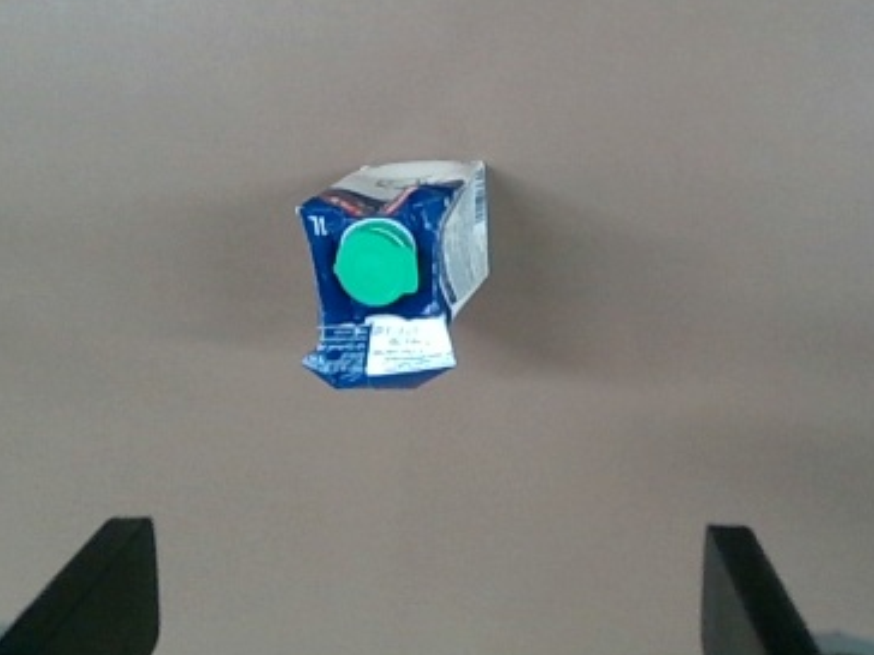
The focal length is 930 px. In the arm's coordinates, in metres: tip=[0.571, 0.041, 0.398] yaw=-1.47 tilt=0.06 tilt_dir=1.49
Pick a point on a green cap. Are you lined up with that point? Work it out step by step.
Green cap: at (375, 265)
Where the gripper would land: (514, 239)
Gap right in the image ≈ -0.046 m
Gap up in the image ≈ 0.018 m (measured in the arm's xy plane; from this camera angle, the point appears below the landing spot)
Image right, in the arm's axes = (cos(yaw), sin(yaw)) = (cos(-1.47), sin(-1.47)) = (0.101, -0.995)
Image up, in the arm's axes = (-sin(yaw), cos(yaw)) = (0.995, 0.101)
Move = gap right * image right + gap up * image up = -0.046 * (0.101, -0.995) + 0.018 * (0.995, 0.101) = (0.013, 0.048) m
Target = tip + move = (0.571, 0.041) + (0.013, 0.048) = (0.584, 0.089) m
Distance to move = sqrt(0.013^2 + 0.048^2) = 0.050 m
Lined up (within 0.02 m)? 0.050 >= 0.02, so no
